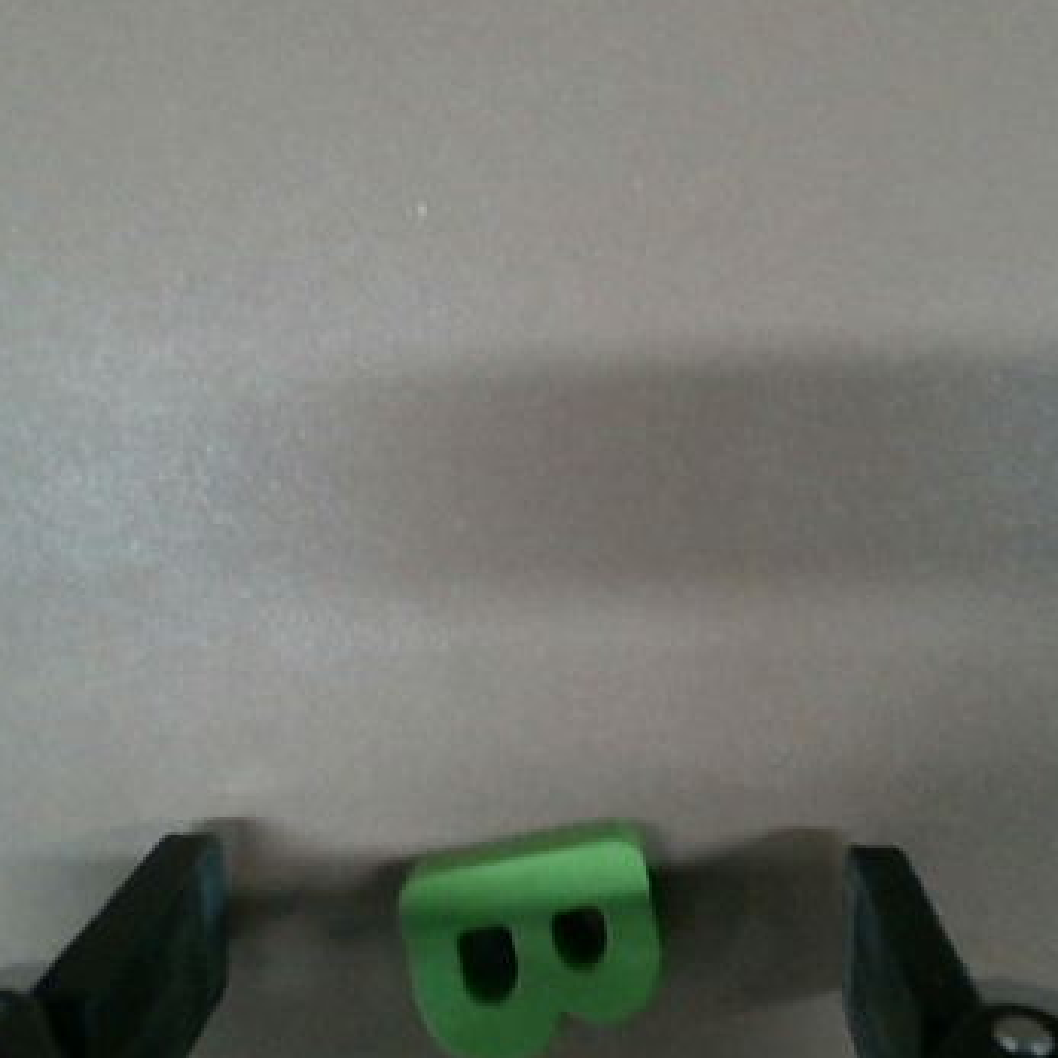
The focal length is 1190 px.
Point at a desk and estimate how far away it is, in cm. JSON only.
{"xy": [599, 178], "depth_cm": 15.5}
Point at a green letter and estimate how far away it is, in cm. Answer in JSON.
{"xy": [529, 949], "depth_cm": 14.5}
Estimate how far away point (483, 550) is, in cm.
15.5
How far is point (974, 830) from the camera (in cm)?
15.5
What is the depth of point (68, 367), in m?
0.154
